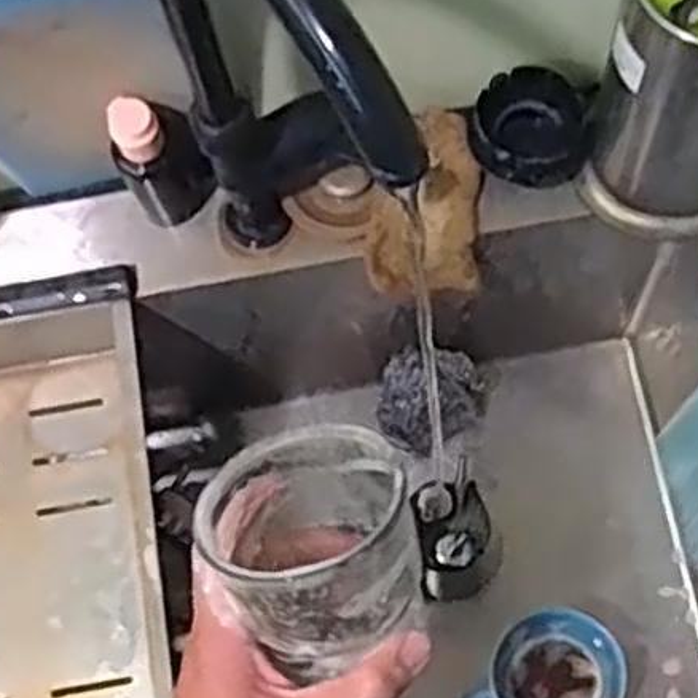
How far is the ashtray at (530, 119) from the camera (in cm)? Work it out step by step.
Edge pixels: (467, 125), (592, 126)
True size ~ 7.9 cm
Apparent size = sqrt((592 - 467)**2 + (126 - 125)**2) = 125 px
Focal length ~ 1040 px
Distance = focal length * true size / apparent size = 1040 * 7.9 / 125 = 65.7 cm
